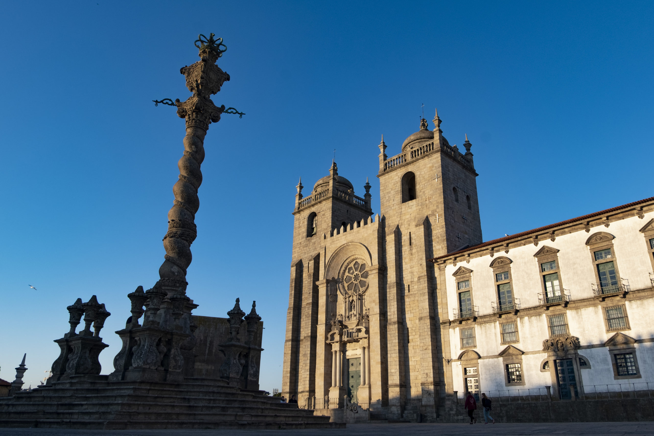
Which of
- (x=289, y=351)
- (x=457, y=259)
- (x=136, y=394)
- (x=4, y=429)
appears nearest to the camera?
(x=4, y=429)

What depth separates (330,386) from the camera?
33.9m

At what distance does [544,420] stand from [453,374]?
7.37 m

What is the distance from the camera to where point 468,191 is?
3578 cm

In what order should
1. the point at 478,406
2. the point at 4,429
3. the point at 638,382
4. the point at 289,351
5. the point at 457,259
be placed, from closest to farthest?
1. the point at 4,429
2. the point at 638,382
3. the point at 478,406
4. the point at 457,259
5. the point at 289,351

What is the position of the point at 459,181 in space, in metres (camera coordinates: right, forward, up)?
(10.32, 34.97, 2.86)

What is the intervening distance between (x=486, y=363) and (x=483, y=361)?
0.20 m

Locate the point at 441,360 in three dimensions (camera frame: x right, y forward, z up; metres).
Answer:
(7.27, 28.36, -9.05)

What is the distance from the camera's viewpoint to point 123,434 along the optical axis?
864 cm

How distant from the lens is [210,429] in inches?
467

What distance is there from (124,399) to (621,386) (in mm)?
21249

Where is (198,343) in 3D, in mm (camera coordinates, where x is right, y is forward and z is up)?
(-7427, 25906, -7235)

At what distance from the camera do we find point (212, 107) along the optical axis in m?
22.0

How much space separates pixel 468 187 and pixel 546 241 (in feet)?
36.5

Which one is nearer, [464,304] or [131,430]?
[131,430]

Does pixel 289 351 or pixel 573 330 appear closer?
pixel 573 330

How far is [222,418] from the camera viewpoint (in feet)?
45.0

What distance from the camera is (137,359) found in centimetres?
1487

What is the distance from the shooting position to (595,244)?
23.4 m

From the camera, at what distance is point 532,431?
404 inches

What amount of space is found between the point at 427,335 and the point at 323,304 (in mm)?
10363

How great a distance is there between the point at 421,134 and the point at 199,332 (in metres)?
23.7

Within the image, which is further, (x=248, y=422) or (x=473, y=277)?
(x=473, y=277)
